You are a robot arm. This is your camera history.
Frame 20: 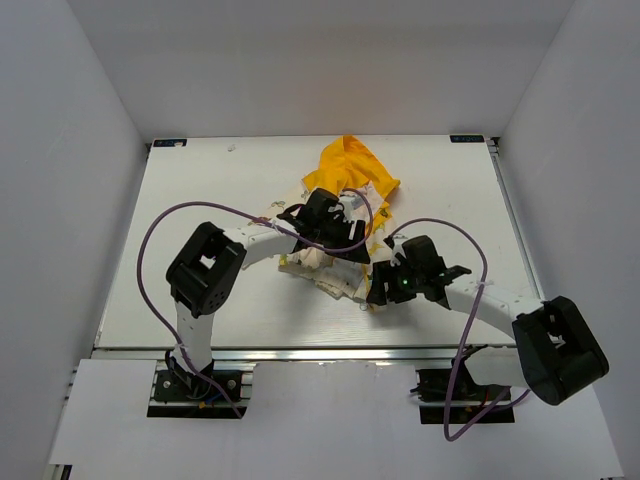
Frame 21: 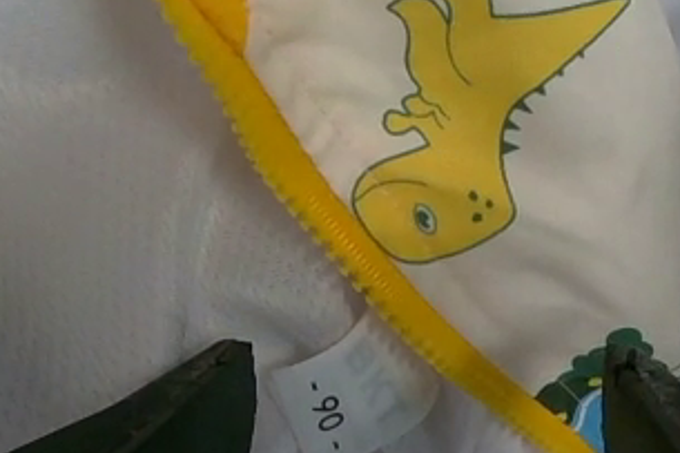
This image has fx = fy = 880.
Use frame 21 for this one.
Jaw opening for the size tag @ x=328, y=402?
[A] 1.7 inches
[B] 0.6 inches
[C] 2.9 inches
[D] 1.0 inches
[D]

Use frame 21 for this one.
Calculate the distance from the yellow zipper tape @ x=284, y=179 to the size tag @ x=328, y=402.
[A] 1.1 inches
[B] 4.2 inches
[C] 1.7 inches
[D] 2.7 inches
[C]

